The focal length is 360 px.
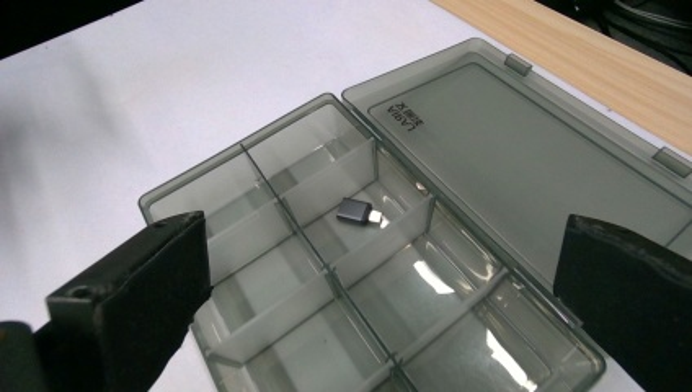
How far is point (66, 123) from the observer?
29.9 cm

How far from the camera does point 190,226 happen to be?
7.6cm

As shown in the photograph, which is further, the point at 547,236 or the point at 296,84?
the point at 296,84

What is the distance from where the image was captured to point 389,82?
0.248m

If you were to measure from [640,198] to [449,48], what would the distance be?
0.161 metres

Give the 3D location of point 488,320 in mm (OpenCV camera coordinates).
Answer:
(73, 64, 181)

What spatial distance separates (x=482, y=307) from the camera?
0.605ft

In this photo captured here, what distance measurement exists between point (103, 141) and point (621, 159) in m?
0.371

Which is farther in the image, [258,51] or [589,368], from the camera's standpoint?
[258,51]

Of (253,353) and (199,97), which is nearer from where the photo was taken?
(253,353)

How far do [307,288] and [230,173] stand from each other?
0.311 feet

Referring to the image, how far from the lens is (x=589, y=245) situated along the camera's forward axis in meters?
0.073

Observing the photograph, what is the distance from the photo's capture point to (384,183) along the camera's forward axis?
0.231 m

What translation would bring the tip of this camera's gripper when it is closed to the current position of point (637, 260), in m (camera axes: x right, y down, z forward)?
(0.045, 0.005, -0.048)

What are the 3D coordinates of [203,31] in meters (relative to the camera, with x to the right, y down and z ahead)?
(-0.140, -0.161, 0.346)

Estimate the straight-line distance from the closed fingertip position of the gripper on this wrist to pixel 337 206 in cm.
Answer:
11.5

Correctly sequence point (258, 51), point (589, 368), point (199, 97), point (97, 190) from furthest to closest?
point (258, 51) > point (199, 97) > point (97, 190) > point (589, 368)

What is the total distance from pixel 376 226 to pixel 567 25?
0.278 metres

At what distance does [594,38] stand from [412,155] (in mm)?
226

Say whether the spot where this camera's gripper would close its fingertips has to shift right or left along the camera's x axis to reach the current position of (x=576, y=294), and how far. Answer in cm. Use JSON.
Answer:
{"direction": "right", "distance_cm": 4.2}

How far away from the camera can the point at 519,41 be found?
318 millimetres

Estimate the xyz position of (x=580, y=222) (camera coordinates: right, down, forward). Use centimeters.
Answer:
(5.0, 0.6, 7.5)

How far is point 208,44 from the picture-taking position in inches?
13.17

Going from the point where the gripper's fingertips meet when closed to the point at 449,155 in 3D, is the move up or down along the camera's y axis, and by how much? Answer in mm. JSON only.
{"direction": "up", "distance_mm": 32}

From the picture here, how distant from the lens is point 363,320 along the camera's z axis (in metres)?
0.178

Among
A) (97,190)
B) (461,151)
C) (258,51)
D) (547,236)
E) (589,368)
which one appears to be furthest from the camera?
(258,51)

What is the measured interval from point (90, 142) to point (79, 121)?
0.109 feet
